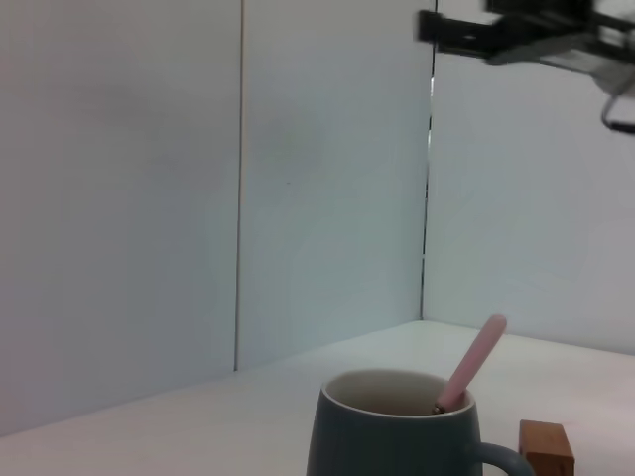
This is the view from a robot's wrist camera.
- Looking at this photo, what's the depth of the cup at (392, 440)? Measure in centimeters. No need to be exact. Reply in plain English.
- Along the camera's viewing axis, the cup at (392, 440) is 28cm out.
- what's the real distance the spot at (63, 395) to the spot at (343, 427)
Measure in centimeters. No need to be exact. Reply in plain English.
- Between the spot at (63, 395) and the spot at (343, 427), the distance is 31cm.
- which one closer to camera, the spoon handle or the spot at (100, 425)? Reply in plain English.
- Of the spoon handle and the spot at (100, 425), nearest the camera position is the spoon handle.
- how far is it the spot at (378, 319) to the spot at (602, 428)
Measure in centimeters. No need to be exact. Reply in plain English.
- A string stretched from the spot at (378, 319) to the spot at (602, 428) would measure 39cm.
